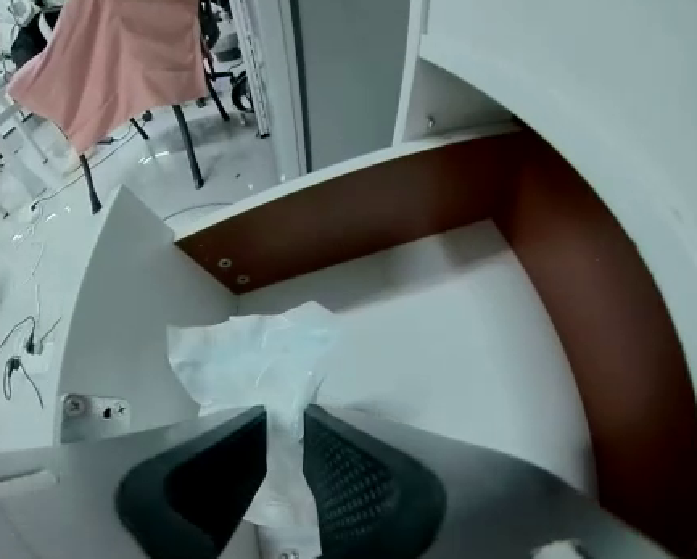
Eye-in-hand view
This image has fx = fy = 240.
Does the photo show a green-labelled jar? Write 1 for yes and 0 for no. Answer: 0
From where this photo was taken, how far away is the spot at (506, 279)? Answer: 21.6 centimeters.
